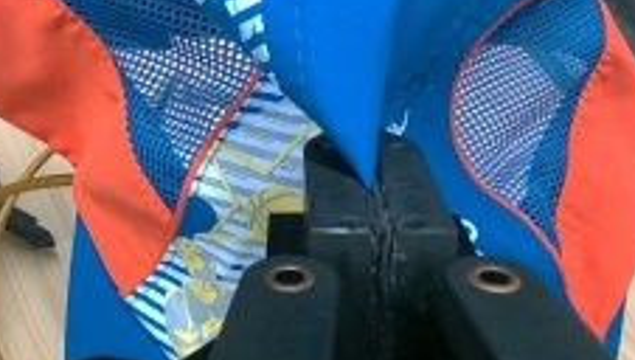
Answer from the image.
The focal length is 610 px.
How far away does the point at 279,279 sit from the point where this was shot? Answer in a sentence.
The point at 279,279 sits about 7.3 centimeters away.
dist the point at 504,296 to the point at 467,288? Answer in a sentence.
It's about 0.4 centimeters.
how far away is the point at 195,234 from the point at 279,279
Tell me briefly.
Around 7.4 centimeters.
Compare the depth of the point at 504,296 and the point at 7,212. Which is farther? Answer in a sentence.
The point at 7,212 is deeper.
